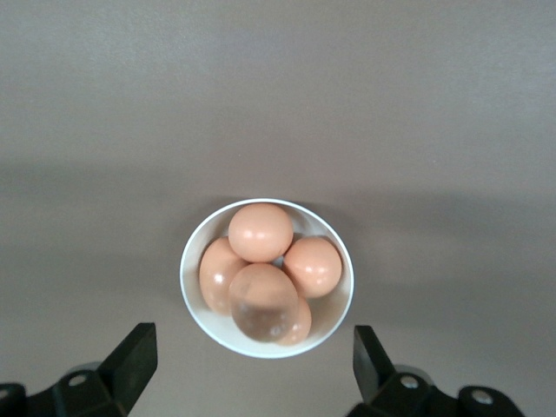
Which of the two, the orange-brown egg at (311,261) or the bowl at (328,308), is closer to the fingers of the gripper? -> the orange-brown egg
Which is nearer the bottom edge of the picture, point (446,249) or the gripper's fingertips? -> the gripper's fingertips
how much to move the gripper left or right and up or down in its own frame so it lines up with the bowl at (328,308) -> 4.7 cm to the right; 2.1 cm down
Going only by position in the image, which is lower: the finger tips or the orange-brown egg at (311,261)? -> the finger tips
